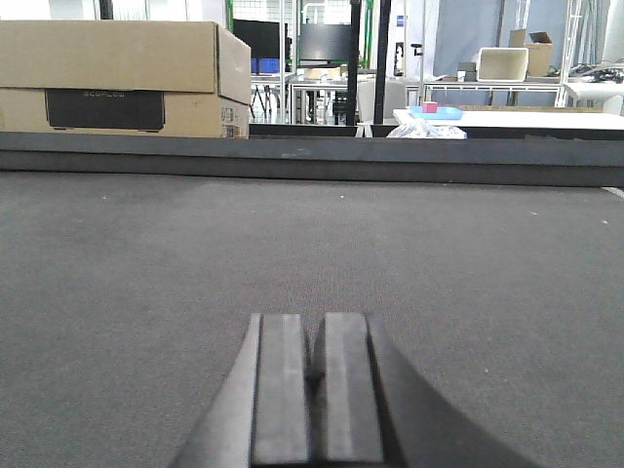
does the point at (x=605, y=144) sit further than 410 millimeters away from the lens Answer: yes
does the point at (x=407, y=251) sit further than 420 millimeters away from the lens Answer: yes
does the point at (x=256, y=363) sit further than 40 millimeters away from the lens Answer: yes
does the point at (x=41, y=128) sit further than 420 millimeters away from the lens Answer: yes
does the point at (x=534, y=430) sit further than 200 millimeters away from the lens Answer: yes
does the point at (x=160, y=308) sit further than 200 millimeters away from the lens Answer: yes
